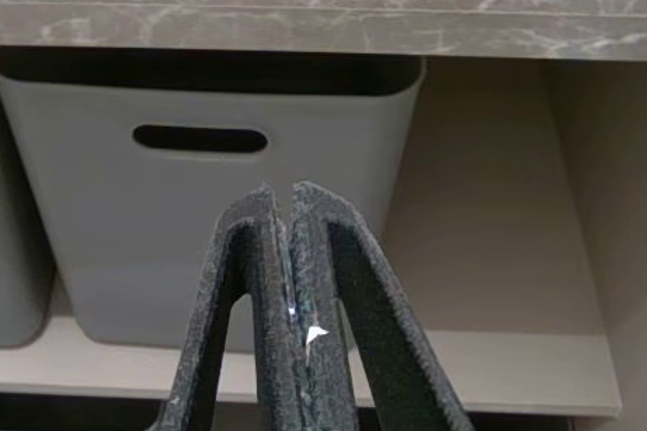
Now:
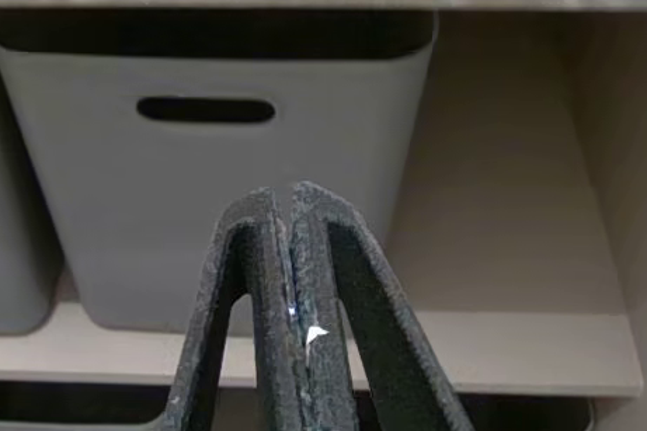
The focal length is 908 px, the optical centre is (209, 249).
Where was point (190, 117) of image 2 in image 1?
[185, 145]
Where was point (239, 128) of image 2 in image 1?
[232, 156]
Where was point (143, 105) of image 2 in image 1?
[140, 133]
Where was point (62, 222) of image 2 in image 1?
[58, 241]
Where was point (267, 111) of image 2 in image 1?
[260, 141]
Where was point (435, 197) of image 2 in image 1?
[422, 217]
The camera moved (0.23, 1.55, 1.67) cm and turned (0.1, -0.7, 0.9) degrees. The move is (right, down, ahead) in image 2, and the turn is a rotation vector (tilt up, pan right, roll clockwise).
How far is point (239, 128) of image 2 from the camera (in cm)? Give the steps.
In image 1: (232, 156)
Lens distortion: small
Without the rotation = (232, 156) rotated by (-0.1, 0.7, -0.9) degrees = (242, 157)
Shift in y = 157 - 128 = 29 px
Pixels from centre = 157 - 249 = -92 px
Depth = (focal length × move down - pixels from centre × move ahead) / shift = (908 × 1.55 - (-92) × 1.67) / 29 = (1407.4 - (-153.64)) / 29 = 1561.04 / 29 = 53.8 cm
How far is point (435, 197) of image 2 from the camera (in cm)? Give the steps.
In image 1: (422, 217)
Lens distortion: small
Without the rotation = (422, 217) rotated by (-0.1, 0.7, -0.9) degrees = (433, 215)
Shift in y = 215 - 197 = 18 px
Pixels from centre = 215 - 249 = -34 px
Depth = (focal length × move down - pixels from centre × move ahead) / shift = (908 × 1.55 - (-34) × 1.67) / 18 = (1407.4 - (-56.78)) / 18 = 1464.18 / 18 = 81.3 cm
